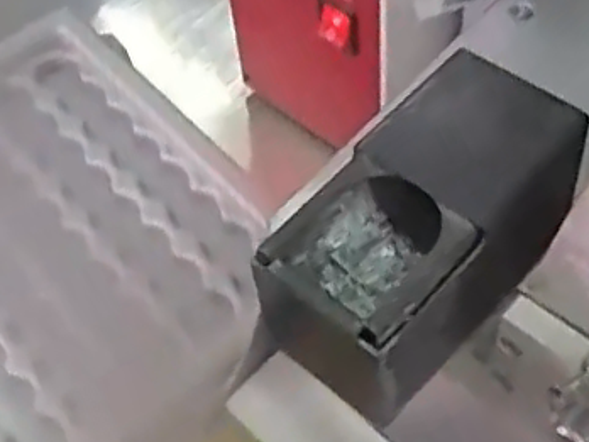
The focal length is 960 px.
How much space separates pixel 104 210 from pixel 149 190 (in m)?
0.030

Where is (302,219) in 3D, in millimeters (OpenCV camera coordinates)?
(2, -1, 306)

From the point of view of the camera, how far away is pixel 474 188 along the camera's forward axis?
30.2 centimetres

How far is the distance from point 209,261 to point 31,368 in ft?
0.365

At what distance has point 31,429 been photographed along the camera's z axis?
495 millimetres

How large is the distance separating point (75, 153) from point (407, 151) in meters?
0.332

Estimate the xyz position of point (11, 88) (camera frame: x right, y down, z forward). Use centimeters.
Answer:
(-19.2, -9.0, 65.3)

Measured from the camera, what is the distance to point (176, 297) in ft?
1.748

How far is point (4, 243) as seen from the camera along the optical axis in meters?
0.562

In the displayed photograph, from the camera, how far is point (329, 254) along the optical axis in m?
0.334

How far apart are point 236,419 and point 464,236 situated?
0.654 ft

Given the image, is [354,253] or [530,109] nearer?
[530,109]

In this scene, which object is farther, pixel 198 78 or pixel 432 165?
pixel 198 78

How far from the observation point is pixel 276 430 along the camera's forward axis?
451 millimetres

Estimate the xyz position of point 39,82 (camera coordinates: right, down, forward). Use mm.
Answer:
(-171, -93, 647)

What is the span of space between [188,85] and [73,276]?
19.0 centimetres

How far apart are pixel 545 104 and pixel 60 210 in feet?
1.127

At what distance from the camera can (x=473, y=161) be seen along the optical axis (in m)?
0.307

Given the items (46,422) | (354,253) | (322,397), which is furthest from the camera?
(46,422)

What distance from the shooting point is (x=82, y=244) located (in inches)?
22.09

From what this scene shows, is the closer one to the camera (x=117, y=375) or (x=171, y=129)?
(x=117, y=375)

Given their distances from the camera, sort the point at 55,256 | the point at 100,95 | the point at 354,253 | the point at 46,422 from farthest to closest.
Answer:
the point at 100,95 → the point at 55,256 → the point at 46,422 → the point at 354,253

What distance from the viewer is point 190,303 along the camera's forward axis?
1.737 ft
